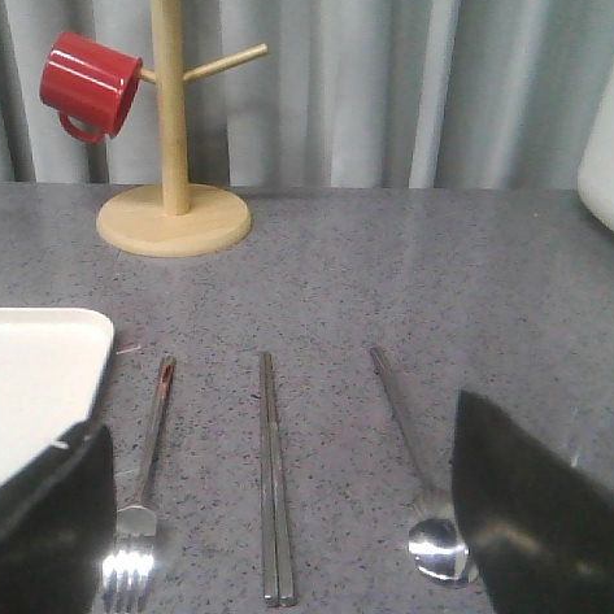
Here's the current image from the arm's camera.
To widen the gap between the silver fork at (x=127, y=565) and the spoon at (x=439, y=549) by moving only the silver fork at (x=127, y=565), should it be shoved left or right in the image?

left

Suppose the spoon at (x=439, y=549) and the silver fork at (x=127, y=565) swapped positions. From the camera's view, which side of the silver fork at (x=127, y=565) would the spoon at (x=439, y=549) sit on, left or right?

left

